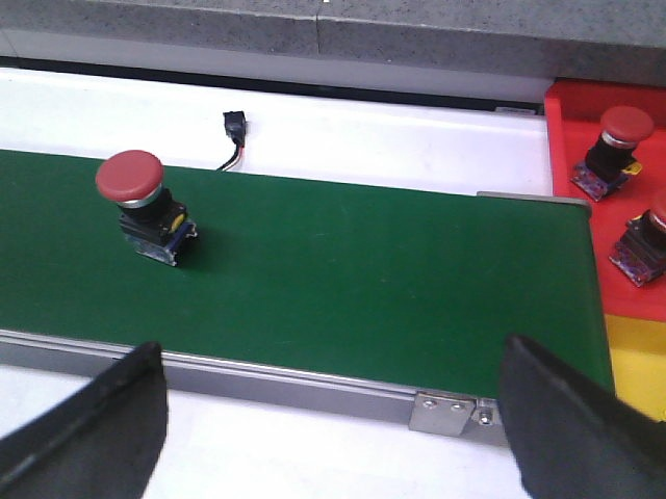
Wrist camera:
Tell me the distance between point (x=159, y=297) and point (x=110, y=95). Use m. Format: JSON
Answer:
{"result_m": 0.326}
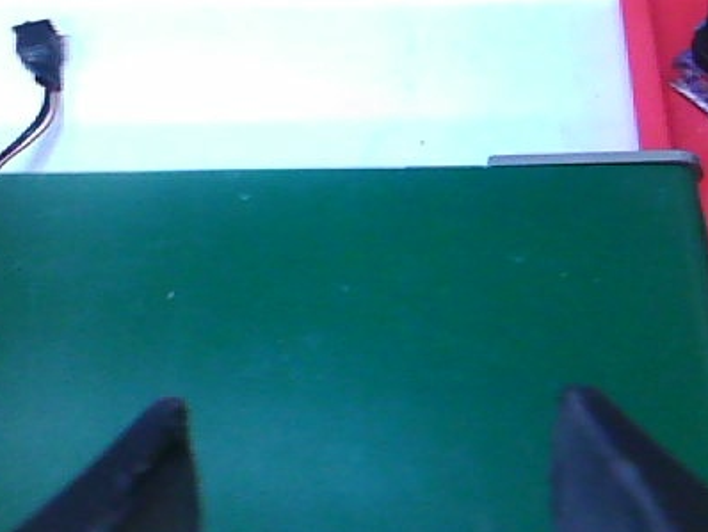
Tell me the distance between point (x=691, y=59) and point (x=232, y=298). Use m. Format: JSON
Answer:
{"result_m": 0.235}
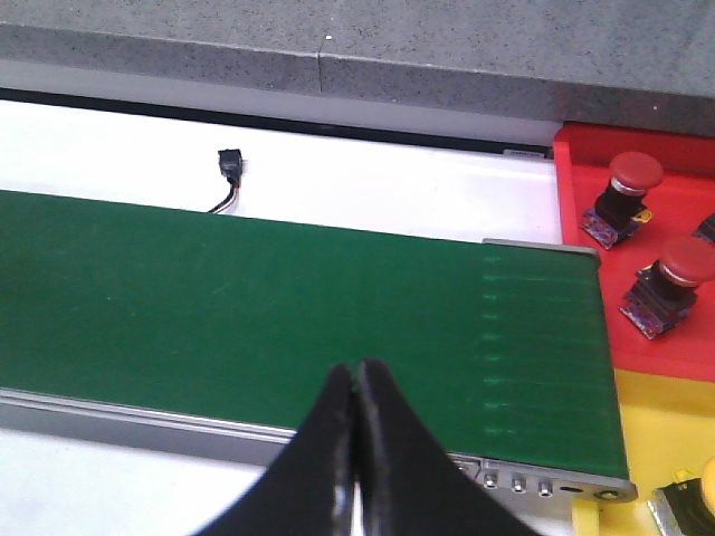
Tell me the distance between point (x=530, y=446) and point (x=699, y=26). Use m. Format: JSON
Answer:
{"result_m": 0.431}
